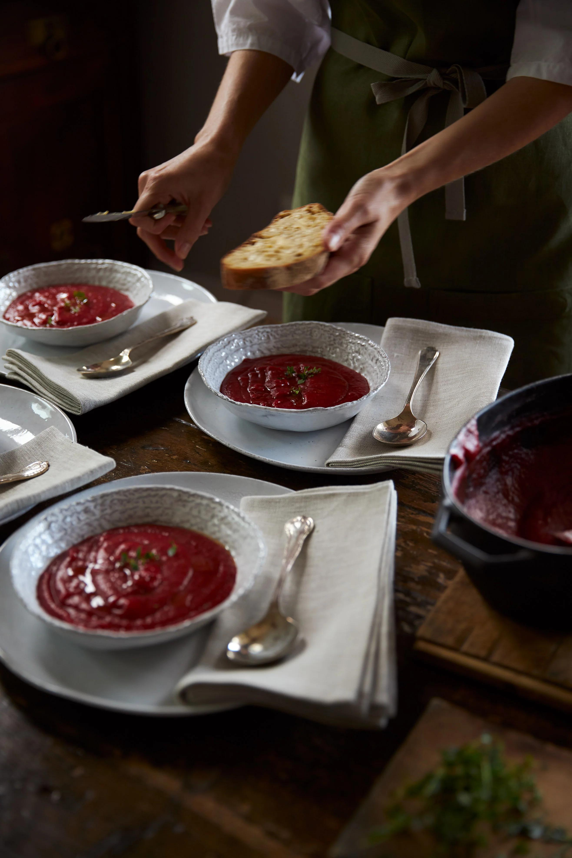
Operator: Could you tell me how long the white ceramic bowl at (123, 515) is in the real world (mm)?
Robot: 195mm
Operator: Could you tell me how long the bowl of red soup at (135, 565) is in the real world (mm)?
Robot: 190mm
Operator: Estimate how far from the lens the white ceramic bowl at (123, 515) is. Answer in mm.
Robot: 900mm
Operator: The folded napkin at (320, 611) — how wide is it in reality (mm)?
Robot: 108mm
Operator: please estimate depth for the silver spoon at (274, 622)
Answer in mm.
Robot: 823mm
